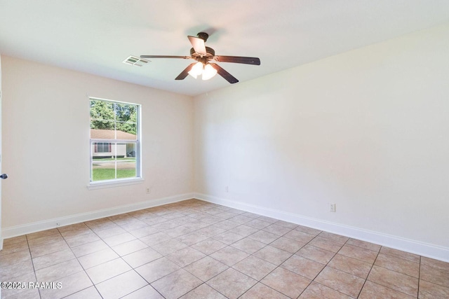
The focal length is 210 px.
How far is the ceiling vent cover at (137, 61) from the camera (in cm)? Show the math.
Edge pixels: (122, 62), (149, 61)
Real size ≈ 40.1 cm
Apparent size = √((149 - 122)² + (62 - 61)²) = 27 px
Distance = focal length · real size / apparent size = 210 · 40.1 / 27 = 311.9 cm
